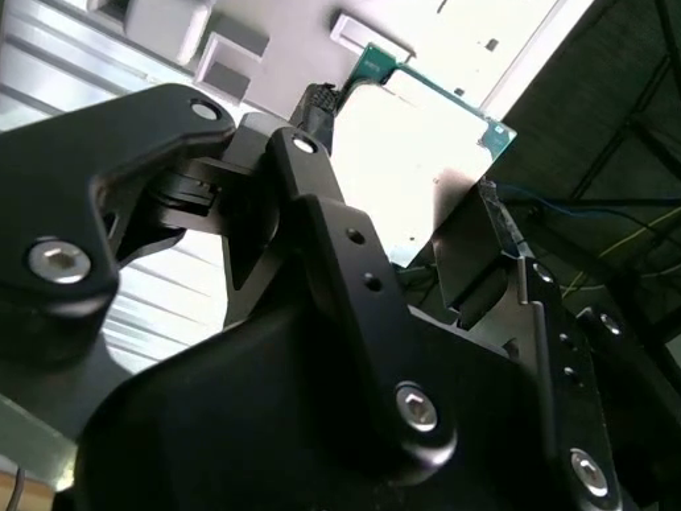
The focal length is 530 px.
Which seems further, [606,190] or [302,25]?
[606,190]

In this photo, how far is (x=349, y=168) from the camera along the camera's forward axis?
0.480 ft

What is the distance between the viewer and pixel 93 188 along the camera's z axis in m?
0.077

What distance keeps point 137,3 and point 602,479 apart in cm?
22.7

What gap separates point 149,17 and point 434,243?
0.152m

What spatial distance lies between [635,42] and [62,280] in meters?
1.333

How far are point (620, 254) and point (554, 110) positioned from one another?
51.4 centimetres

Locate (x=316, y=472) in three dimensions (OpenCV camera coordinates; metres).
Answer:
(-0.003, 0.026, 0.063)

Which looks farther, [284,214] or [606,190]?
[606,190]

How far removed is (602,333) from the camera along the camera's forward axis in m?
0.120

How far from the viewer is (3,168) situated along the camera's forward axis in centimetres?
7.1

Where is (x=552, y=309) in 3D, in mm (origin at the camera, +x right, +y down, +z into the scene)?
(45, 11, 109)

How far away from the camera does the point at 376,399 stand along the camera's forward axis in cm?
6.5

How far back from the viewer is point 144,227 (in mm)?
105

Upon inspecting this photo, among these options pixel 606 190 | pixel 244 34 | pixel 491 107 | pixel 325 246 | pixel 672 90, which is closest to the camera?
pixel 325 246

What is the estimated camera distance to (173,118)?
0.101 m

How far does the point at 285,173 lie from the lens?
0.334 feet

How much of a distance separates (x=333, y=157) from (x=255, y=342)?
81mm

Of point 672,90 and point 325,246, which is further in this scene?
point 672,90

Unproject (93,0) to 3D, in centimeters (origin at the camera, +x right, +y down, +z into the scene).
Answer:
(-14.3, -14.7, 30.4)

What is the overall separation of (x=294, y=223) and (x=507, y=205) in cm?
135.7

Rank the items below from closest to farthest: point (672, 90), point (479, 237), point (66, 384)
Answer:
point (66, 384)
point (479, 237)
point (672, 90)

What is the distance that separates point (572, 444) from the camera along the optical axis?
3.04 inches
